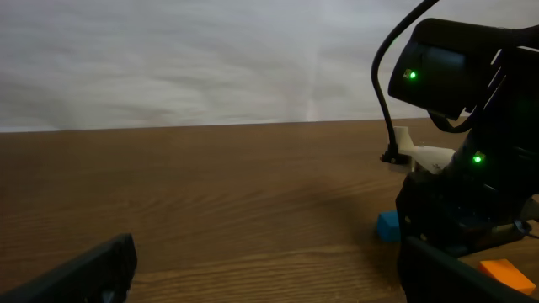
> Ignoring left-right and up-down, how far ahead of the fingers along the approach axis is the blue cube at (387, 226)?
about 7.8in
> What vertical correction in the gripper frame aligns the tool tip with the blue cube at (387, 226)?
down: 6.3in
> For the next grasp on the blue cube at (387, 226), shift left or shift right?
right
